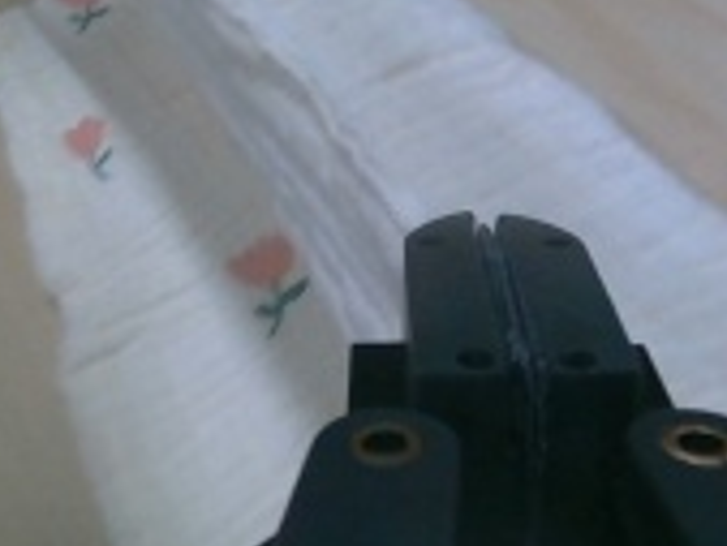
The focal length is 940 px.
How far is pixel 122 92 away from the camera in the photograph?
0.958 ft

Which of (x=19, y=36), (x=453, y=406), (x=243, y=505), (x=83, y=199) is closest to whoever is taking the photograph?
(x=453, y=406)

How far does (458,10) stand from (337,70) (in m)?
0.043

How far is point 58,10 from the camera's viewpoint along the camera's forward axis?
331mm

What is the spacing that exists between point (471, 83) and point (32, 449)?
0.449 ft

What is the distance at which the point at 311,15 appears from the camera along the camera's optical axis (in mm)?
264

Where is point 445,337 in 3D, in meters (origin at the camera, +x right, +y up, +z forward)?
(0.008, -0.006, 0.085)

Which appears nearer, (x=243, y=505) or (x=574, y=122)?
(x=243, y=505)

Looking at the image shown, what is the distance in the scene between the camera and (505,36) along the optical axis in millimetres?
256

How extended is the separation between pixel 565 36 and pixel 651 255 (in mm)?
84

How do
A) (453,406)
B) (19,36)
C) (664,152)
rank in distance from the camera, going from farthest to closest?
1. (19,36)
2. (664,152)
3. (453,406)

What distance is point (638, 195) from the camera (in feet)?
0.691

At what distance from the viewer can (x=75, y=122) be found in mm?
289

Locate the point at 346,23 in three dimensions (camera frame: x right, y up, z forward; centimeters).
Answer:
(-0.5, 7.0, 25.9)

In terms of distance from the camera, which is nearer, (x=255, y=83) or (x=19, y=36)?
(x=255, y=83)

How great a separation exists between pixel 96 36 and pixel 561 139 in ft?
0.561

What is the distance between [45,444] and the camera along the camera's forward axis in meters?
0.218

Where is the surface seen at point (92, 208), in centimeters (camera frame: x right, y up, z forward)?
(-7.5, 1.8, 26.3)

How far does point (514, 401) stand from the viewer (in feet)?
0.262

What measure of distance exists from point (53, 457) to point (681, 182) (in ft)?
0.515

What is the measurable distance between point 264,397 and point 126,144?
104mm

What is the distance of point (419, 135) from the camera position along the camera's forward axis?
226 millimetres

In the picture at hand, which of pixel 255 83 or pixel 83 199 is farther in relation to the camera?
pixel 83 199
